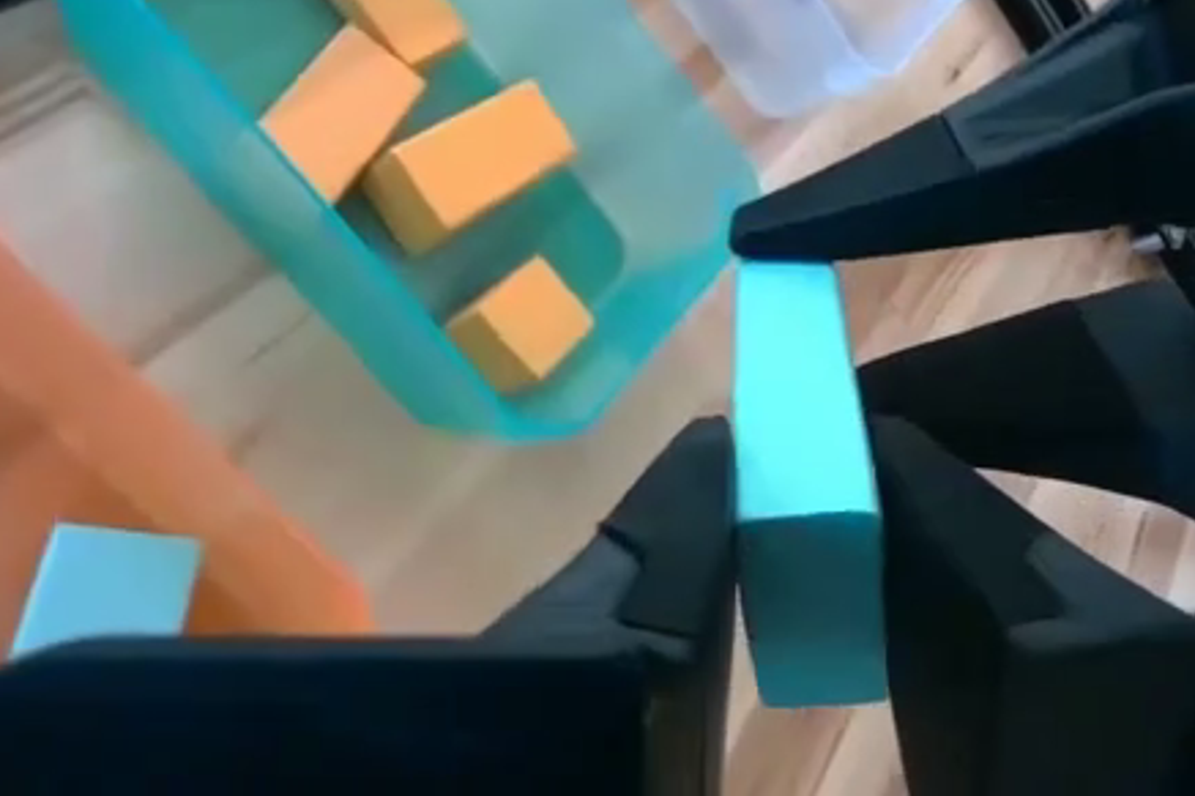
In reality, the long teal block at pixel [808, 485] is 1.3 centimetres wide.
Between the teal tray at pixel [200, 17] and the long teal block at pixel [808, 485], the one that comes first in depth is the long teal block.
